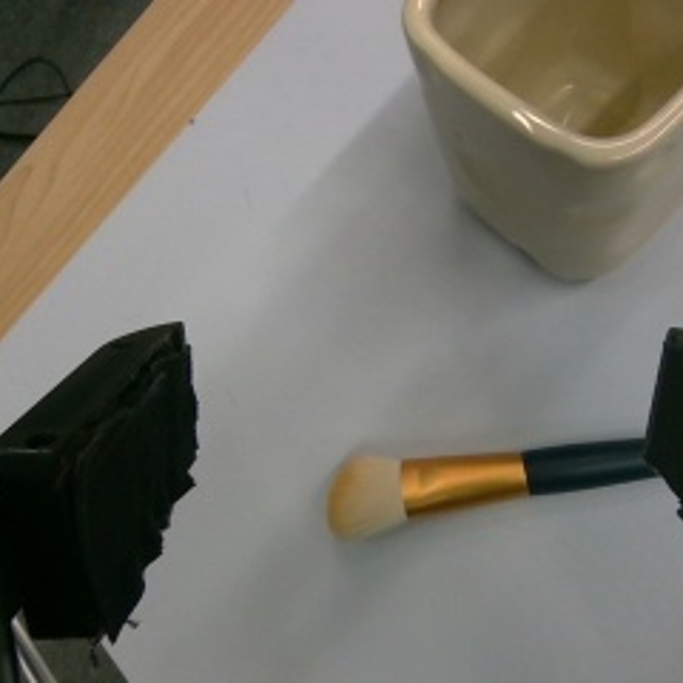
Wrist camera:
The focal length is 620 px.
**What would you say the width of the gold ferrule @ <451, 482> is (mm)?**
18 mm

